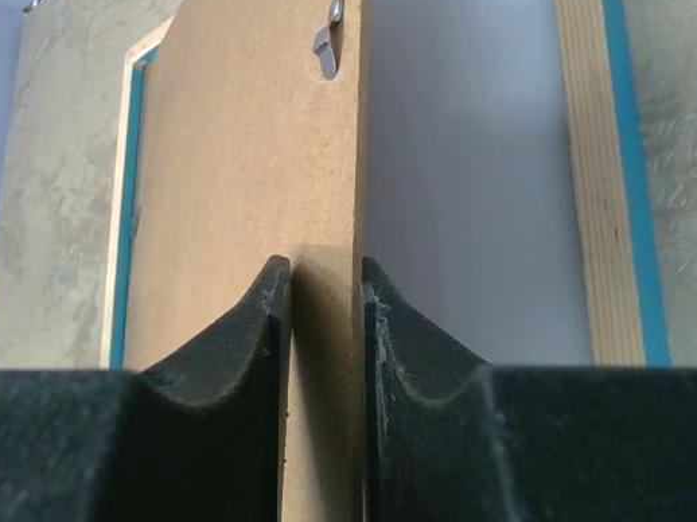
- What direction, left or right, puts the gripper in line with the brown backing board seen at column 250, row 145? Reply in plain English.
- Left, I think.
- What is the depth gap between the gripper fingertips and the brown backing board seen at column 250, row 145, along the approach direction only? Answer in m. Roughly is fine. Reply in plain English.
- 0.05 meters along the approach axis.
